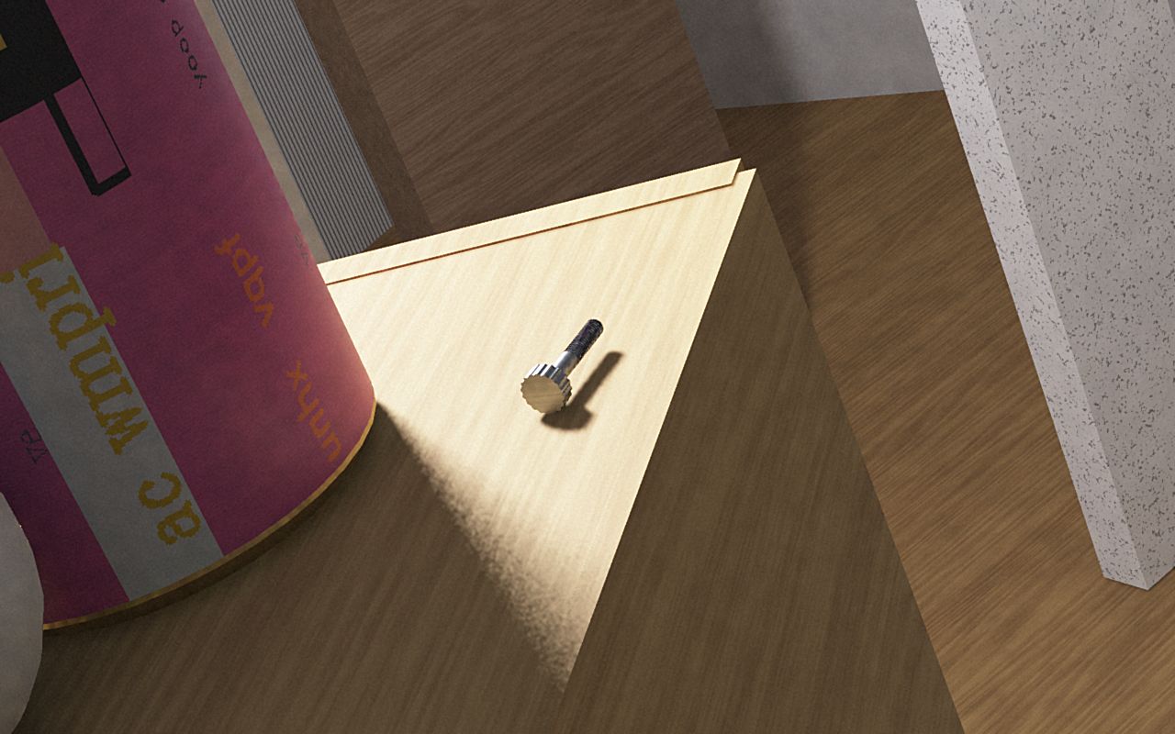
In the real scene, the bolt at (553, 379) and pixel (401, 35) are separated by 2615 mm, point to point.
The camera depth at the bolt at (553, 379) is 350 mm.
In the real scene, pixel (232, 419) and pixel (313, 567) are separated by 24 mm, point to point.
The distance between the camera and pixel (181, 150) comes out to 330 mm.
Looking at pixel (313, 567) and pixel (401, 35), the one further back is pixel (401, 35).
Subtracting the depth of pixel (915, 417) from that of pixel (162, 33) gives -2846 mm.
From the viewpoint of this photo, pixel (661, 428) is 338 mm away.
